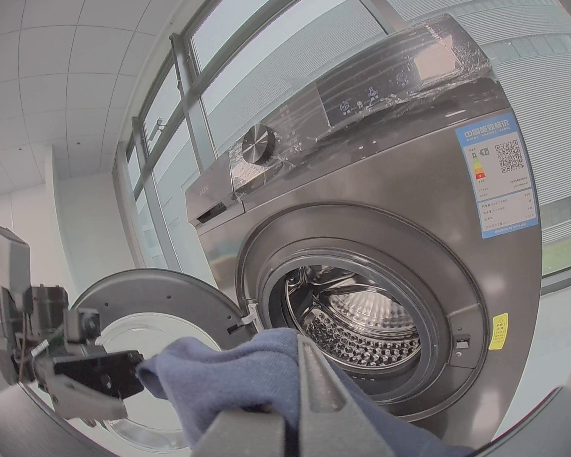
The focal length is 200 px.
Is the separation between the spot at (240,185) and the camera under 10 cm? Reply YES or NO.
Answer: NO
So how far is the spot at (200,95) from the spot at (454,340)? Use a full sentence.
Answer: The spot at (200,95) and the spot at (454,340) are 213.6 cm apart.
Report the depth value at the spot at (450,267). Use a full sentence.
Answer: The camera is separated from the spot at (450,267) by 17.1 cm.
